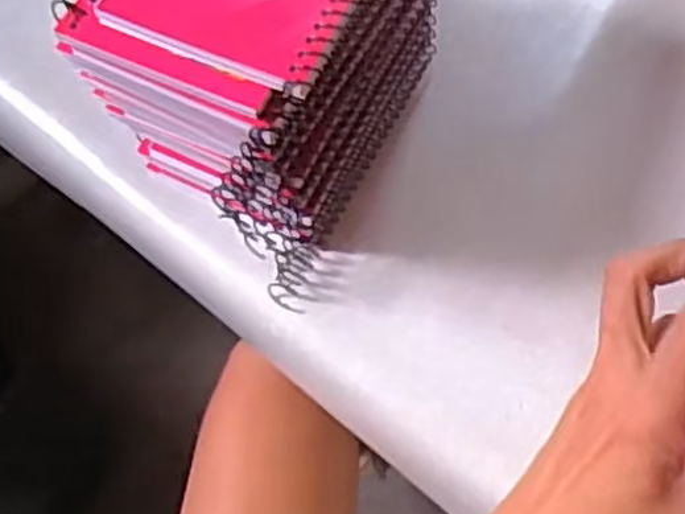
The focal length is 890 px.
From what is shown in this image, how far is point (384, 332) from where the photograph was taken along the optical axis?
1.267 ft

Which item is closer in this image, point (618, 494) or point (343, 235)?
point (618, 494)

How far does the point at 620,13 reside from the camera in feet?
1.463

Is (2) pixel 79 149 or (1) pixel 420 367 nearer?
(1) pixel 420 367

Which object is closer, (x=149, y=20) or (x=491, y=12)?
(x=149, y=20)

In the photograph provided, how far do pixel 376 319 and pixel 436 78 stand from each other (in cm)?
12.5

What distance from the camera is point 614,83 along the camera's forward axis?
42.8 centimetres

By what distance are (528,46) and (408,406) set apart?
191mm

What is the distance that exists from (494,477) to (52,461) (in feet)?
2.436

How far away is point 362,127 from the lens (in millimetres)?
391

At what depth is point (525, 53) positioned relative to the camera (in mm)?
434

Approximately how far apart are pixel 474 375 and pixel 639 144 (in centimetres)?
13.8

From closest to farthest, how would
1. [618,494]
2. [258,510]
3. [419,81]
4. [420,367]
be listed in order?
1. [618,494]
2. [420,367]
3. [419,81]
4. [258,510]

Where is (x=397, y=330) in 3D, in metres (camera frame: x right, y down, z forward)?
(0.025, 0.031, 0.387)

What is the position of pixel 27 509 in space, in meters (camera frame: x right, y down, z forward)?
(-0.319, 0.254, 0.957)

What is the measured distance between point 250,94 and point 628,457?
17.4 cm

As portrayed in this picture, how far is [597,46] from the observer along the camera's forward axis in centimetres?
43.8

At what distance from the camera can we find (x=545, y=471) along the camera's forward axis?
319 mm

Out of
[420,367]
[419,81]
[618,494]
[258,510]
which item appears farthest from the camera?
[258,510]

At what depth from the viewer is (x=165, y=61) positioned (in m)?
0.305

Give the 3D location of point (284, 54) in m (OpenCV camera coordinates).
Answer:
(-0.019, -0.068, 0.297)

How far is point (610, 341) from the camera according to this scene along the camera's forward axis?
31.2 cm

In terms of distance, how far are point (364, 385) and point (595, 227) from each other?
0.126m
